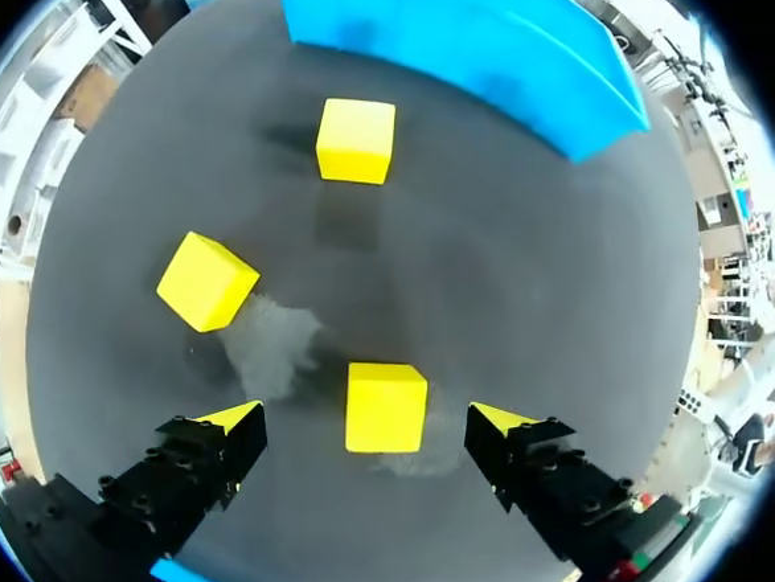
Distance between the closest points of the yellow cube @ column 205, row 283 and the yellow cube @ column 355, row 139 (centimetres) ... 5.1 centimetres
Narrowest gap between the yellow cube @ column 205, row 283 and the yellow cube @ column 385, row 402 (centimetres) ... 5.4 centimetres
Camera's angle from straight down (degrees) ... 9°
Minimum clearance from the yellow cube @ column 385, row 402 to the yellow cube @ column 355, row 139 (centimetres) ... 8.3 centimetres
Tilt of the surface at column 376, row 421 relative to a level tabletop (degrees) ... 1°
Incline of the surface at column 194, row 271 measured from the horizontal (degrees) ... 1°
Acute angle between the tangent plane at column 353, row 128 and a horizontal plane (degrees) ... 2°
